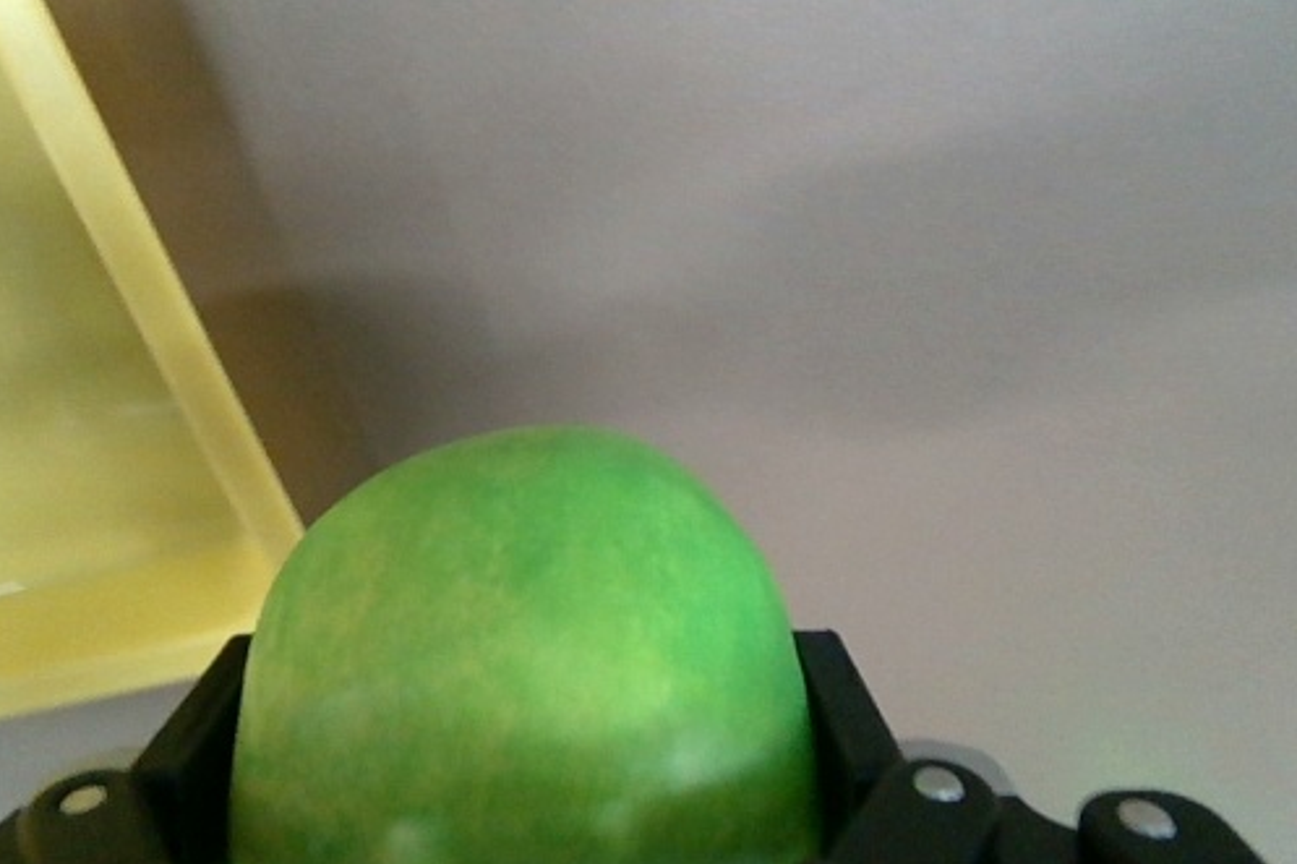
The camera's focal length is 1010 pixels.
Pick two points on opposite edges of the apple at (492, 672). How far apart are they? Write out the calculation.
True size ≈ 6.9 cm
Edges: (246, 672), (799, 672)
Apparent size = 799 - 246 = 553 px
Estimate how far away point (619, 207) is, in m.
0.259
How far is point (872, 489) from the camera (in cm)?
30.1
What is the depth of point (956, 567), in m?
0.316
